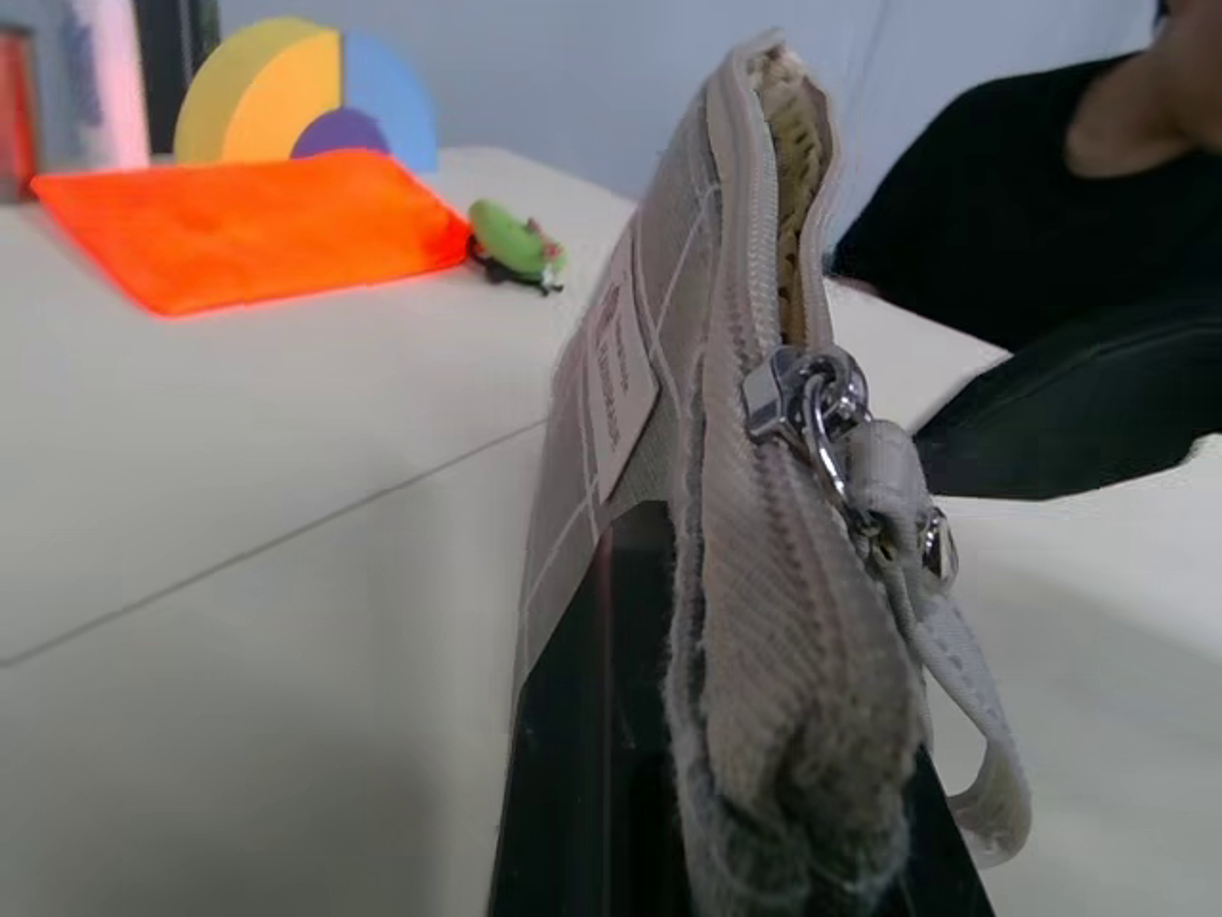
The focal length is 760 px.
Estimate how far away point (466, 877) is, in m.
0.15
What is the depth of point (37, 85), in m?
0.39
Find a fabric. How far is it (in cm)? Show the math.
Position in the image: (239, 234)
Edge pixels: (82, 248), (459, 217)
Span in pixels = sqrt((459 - 82)^2 + (248 - 217)^2) = 378 px
Real span ≈ 20.0 cm
Distance from the camera = focal length * real span / span in pixels = 760 * 20.0 / 378 = 40.2 cm
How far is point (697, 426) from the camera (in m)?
0.08
